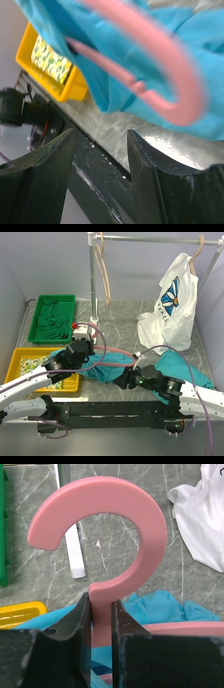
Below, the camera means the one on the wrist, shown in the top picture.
Does the ray from the fingers go within 2 inches of the t-shirt located at (x=215, y=46)? No
would 2 inches of forward travel leave the gripper short of the t-shirt located at (x=215, y=46) Yes
